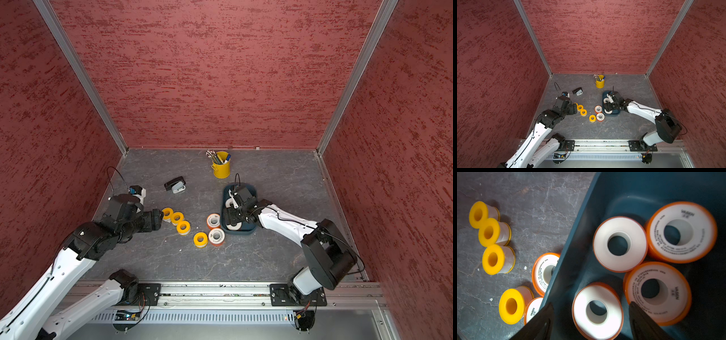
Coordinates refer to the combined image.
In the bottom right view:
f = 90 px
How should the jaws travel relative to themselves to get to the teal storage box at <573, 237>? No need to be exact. 2 cm left; 6 cm up; 4 cm forward
